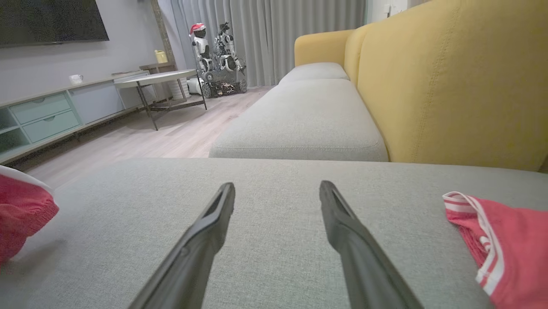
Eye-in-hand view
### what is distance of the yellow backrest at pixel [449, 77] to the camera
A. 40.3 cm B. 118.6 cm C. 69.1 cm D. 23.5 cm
A

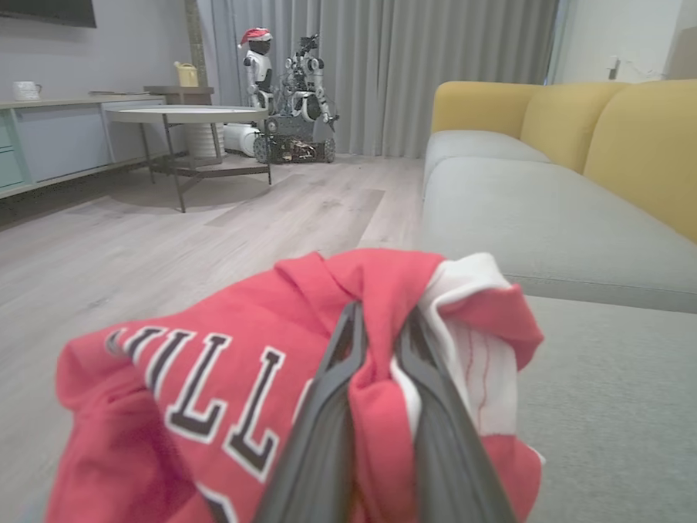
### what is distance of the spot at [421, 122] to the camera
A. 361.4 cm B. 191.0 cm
A

